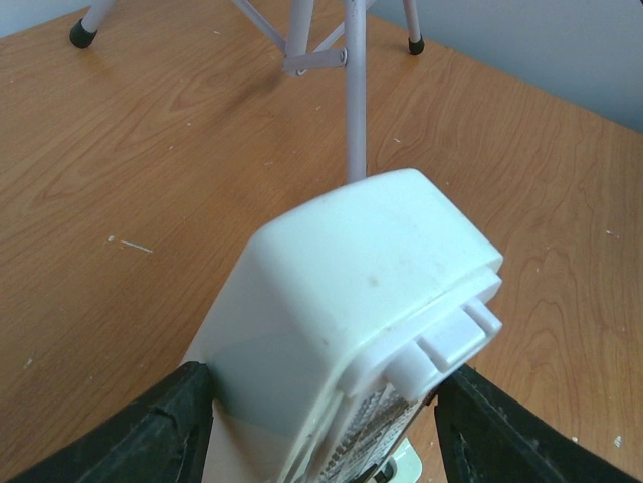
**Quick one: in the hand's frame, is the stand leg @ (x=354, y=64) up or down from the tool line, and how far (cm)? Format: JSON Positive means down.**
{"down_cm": -7.0}

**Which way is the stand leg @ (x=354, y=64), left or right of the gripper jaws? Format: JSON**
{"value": "right"}

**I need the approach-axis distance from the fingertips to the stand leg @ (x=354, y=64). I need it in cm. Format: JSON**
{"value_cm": 18.9}

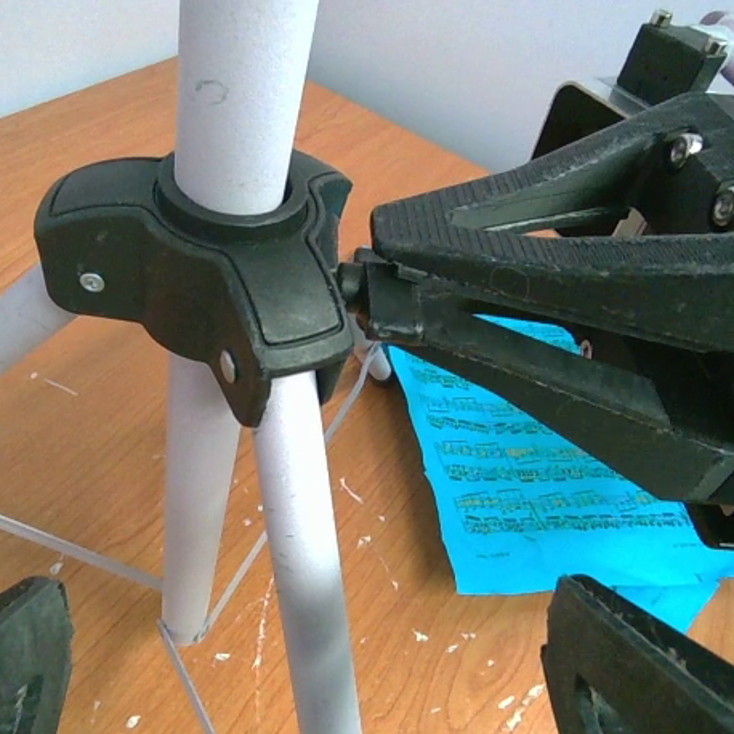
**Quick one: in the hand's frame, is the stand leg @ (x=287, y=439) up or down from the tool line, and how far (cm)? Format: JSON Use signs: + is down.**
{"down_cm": -1.8}

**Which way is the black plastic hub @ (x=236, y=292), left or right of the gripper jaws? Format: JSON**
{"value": "left"}

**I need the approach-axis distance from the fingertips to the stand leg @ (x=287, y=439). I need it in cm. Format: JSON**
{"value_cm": 2.2}

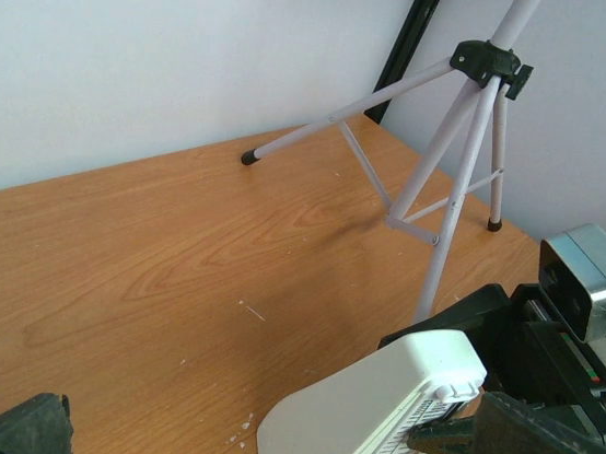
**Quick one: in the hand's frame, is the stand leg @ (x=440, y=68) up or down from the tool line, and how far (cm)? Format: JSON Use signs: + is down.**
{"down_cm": -7.1}

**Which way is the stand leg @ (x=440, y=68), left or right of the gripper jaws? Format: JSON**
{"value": "right"}

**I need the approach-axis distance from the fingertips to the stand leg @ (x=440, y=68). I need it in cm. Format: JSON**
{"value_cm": 38.5}

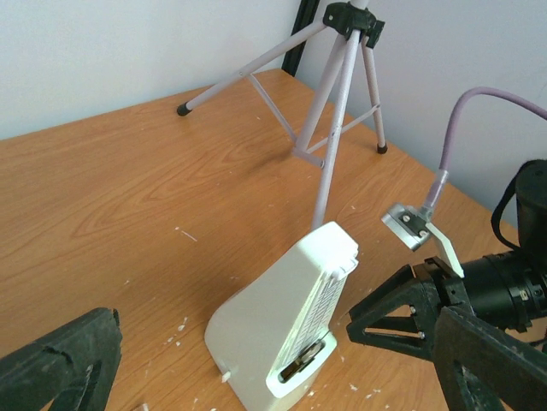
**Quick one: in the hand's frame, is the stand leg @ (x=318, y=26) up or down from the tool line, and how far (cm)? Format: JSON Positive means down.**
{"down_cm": -10.1}

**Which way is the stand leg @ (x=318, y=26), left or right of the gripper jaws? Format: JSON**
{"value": "right"}

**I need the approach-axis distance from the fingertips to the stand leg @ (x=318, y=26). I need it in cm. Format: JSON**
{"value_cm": 38.5}

